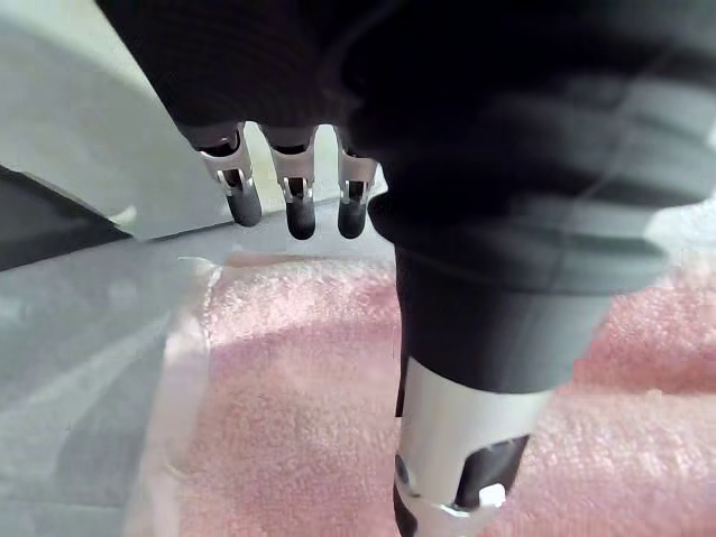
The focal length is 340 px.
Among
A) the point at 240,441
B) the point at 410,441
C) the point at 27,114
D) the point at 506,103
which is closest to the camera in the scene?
the point at 506,103

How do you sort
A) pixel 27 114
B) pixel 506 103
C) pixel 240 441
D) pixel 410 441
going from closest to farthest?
pixel 506 103, pixel 410 441, pixel 27 114, pixel 240 441

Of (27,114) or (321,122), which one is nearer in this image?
(321,122)

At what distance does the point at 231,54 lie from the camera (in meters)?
0.067

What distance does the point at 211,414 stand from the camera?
7.12 inches

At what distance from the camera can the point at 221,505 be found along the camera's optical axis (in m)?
0.161

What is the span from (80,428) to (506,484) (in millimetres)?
237

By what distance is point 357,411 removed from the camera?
0.168m

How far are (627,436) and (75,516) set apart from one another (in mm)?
279

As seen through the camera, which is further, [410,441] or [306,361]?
[306,361]

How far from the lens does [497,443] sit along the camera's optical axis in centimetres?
6.1

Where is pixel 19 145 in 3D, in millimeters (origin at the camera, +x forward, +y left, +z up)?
(140, 136, 50)

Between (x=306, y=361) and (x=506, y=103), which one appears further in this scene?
(x=306, y=361)

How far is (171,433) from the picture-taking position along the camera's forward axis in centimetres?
18.1

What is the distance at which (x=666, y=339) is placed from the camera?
150mm

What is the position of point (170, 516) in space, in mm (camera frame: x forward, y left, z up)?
(167, 94, -124)

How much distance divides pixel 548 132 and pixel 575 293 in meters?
0.025

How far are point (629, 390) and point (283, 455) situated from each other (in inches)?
6.46

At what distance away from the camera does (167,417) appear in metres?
0.184

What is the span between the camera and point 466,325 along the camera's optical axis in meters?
0.057

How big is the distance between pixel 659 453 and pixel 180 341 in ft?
0.776

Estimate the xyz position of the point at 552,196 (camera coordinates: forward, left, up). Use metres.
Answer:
(0.047, -0.027, 0.010)

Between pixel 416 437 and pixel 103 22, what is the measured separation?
0.140m
